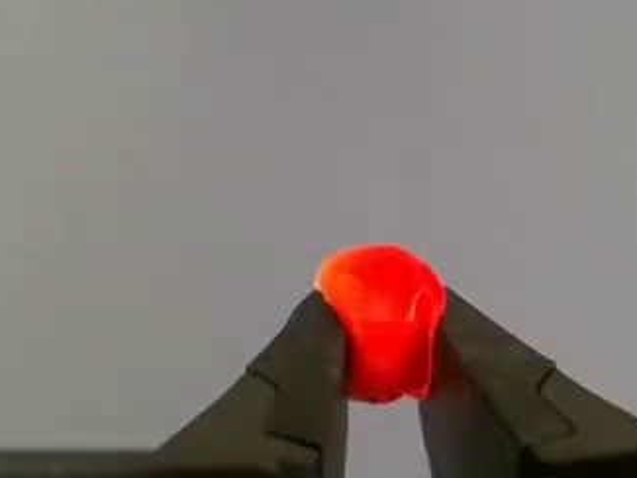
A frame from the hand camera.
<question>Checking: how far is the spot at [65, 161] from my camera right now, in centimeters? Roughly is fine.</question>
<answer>Roughly 20 centimeters from the viewpoint.</answer>
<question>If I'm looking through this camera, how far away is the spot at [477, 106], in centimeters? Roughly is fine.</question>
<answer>The spot at [477, 106] sits about 22 centimeters away.</answer>
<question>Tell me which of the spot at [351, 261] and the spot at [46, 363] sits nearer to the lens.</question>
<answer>The spot at [351, 261] sits closer.</answer>
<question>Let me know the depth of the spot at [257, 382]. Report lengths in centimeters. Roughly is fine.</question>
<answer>About 7 centimeters from the camera.</answer>
